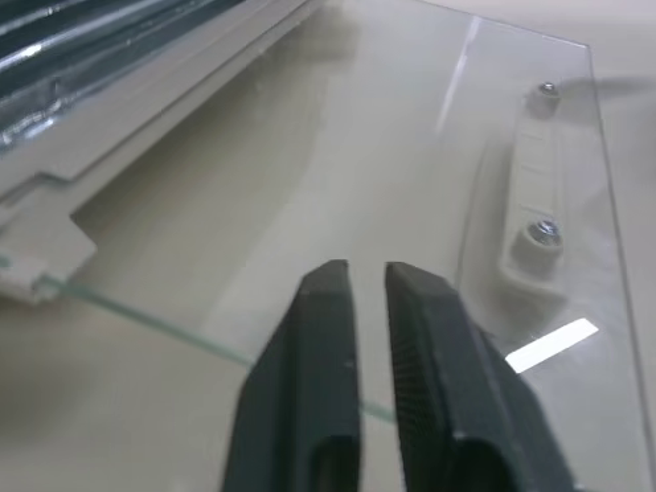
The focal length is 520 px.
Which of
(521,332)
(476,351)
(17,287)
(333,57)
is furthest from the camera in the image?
(333,57)

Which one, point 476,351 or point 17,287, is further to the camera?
point 17,287

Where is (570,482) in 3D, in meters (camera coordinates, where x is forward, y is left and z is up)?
(0.061, -0.029, -0.028)

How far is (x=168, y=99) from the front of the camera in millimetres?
158

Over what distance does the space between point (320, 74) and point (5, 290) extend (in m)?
0.198

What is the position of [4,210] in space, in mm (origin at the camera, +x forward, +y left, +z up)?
(116, 72, 8)

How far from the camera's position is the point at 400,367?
0.252ft

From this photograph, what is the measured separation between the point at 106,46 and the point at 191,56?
1.68 inches

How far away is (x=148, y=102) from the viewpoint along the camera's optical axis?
15.4 cm

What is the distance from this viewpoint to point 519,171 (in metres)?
0.212

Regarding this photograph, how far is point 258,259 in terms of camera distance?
16.8cm

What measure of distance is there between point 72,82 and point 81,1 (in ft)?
0.181

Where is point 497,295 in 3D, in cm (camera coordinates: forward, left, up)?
(16.8, -5.5, -1.6)

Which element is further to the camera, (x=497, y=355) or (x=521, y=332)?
(x=521, y=332)

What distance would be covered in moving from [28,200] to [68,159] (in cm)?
1.6

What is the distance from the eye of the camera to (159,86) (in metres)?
0.164

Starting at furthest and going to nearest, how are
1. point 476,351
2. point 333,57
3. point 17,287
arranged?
1. point 333,57
2. point 17,287
3. point 476,351

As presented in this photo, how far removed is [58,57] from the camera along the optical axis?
0.192m

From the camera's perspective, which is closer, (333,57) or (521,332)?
(521,332)

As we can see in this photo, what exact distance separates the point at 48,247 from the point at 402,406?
8.9 cm

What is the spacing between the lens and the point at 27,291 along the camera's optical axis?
0.106 m

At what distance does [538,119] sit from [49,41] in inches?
8.63

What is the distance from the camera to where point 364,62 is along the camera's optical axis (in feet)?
0.929
